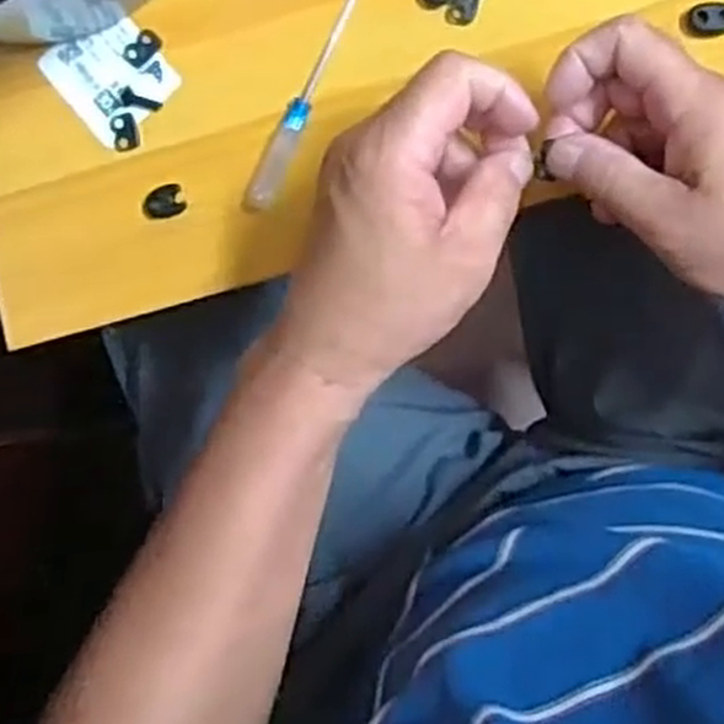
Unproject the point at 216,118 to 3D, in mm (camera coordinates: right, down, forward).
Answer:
(-71, -120, 466)

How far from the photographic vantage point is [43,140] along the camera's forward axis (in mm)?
479

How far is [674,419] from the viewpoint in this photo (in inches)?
18.55

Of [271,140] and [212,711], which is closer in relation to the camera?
[212,711]

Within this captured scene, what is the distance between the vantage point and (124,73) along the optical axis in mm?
470

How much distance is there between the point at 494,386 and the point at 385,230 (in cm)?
39.8

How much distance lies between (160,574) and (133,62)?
245 millimetres

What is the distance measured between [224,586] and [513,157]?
0.628 feet

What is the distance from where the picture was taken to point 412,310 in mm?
348

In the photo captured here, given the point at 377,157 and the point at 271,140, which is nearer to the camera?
the point at 377,157

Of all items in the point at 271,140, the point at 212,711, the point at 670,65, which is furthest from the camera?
the point at 271,140

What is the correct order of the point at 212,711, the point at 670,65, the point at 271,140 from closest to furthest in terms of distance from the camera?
the point at 670,65 → the point at 212,711 → the point at 271,140

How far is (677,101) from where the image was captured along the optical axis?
33.2 centimetres

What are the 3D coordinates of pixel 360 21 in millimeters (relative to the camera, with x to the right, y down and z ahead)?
(-2, -163, 439)

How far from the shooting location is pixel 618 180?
0.354m

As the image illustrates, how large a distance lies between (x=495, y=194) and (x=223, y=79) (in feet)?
0.566

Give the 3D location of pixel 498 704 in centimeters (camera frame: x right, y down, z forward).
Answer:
(4.5, 10.7, 32.5)

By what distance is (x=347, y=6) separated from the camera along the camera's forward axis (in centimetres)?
44.0

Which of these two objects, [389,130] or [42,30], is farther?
[42,30]

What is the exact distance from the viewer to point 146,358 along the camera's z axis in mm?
605

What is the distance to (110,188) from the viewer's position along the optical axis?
1.553 ft

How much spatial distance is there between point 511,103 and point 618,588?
186mm

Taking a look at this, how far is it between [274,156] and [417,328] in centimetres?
14.5
